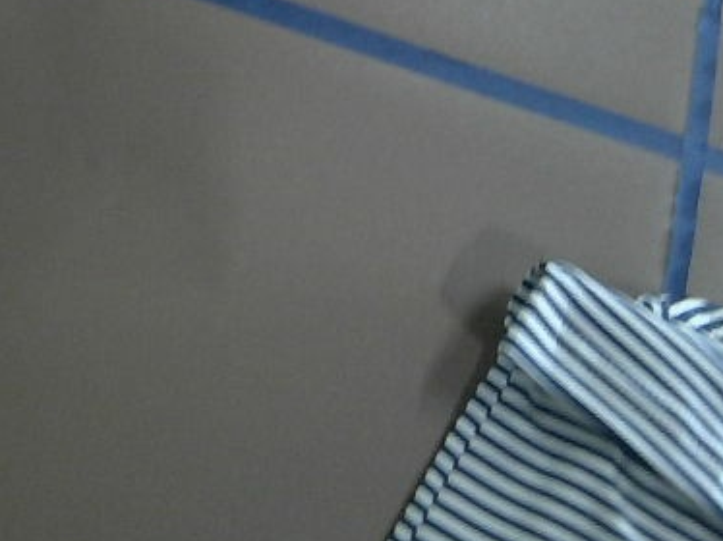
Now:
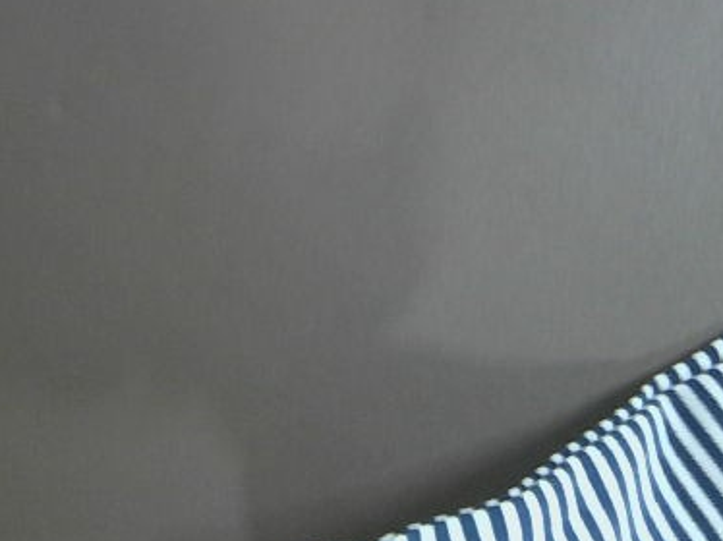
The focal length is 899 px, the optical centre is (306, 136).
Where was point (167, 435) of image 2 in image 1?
out of view
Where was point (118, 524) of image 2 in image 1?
out of view
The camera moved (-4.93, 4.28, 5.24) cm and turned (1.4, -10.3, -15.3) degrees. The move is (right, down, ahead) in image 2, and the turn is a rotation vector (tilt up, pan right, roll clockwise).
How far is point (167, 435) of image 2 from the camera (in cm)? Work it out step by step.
Same point in image 1: out of view, so can't triangulate
Estimated depth ≈ 20.0 cm
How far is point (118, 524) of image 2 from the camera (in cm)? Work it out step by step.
Same point in image 1: out of view, so can't triangulate
Estimated depth ≈ 19.5 cm
